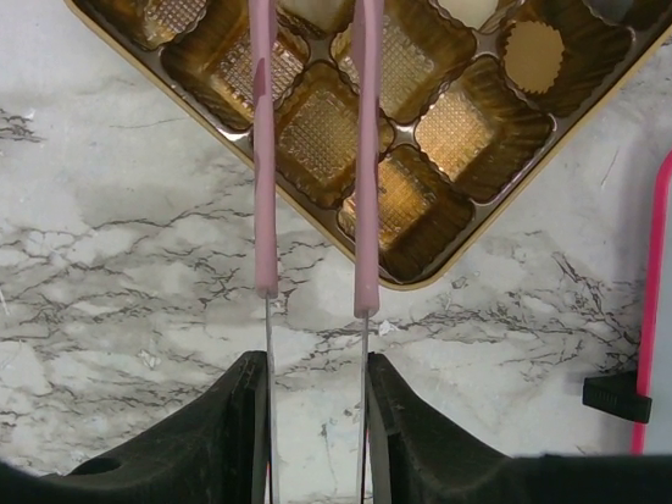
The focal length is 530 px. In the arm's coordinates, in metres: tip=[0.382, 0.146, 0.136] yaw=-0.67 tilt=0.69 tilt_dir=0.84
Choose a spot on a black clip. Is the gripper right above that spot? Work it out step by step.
Black clip: pixel (612, 397)
Spot straight below the gripper: (316, 289)
Offset right in the picture ≈ 0.145 m
Offset up in the picture ≈ -0.052 m
Picture right, in the arm's axes = (cos(yaw), sin(yaw)) = (cos(-0.67), sin(-0.67)) = (0.784, -0.621)
Picture up, in the arm's axes = (-sin(yaw), cos(yaw)) = (0.621, 0.784)
Move = offset right × picture right + offset up × picture up = 0.145 × (0.784, -0.621) + (-0.052) × (0.621, 0.784) = (0.081, -0.131) m
Goal = tip + move = (0.382, 0.146) + (0.081, -0.131) = (0.463, 0.015) m
Distance to move = √(0.081² + (-0.131)²) = 0.154 m
Lined up (within 0.02 m)? 0.154 ≥ 0.02, so no
